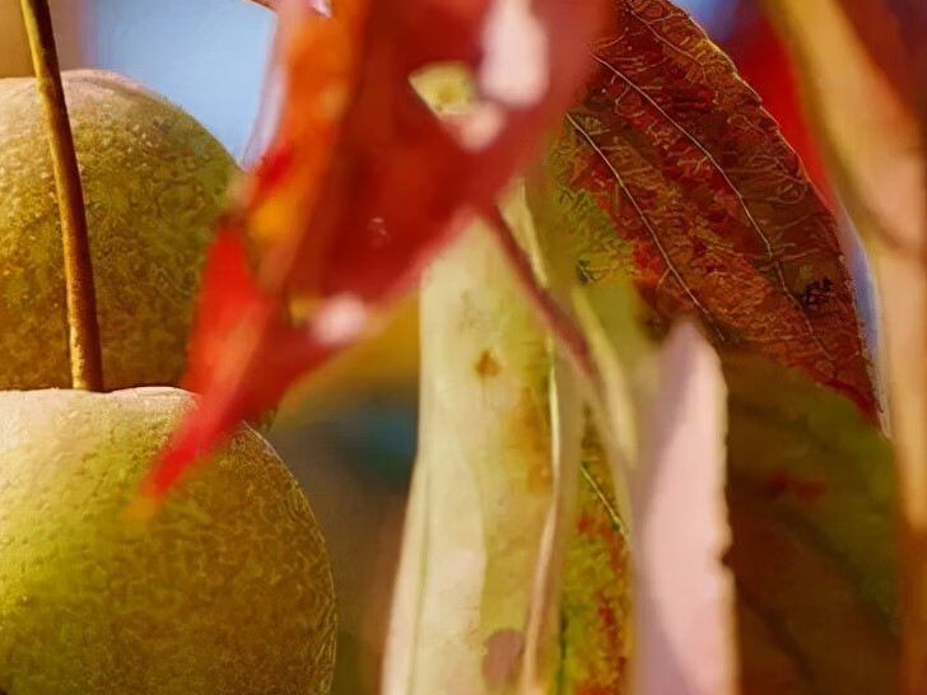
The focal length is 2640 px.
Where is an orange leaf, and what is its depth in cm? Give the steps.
Pixel: (706, 199)
Opposite edges: (599, 42), (866, 411)
Size in the image = sqrt((866 - 599)**2 + (411 - 42)**2) = 455 px
True size ~ 2.7 cm
Depth = focal length * true size / size in the image = 2640 * 2.7 / 455 = 15.7 cm
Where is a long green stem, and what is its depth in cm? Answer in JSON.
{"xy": [59, 148], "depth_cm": 17.1}
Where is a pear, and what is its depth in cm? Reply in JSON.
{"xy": [92, 639], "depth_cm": 15.5}
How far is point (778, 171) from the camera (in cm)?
15.5
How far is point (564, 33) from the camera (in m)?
0.105
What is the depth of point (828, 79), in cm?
11.3
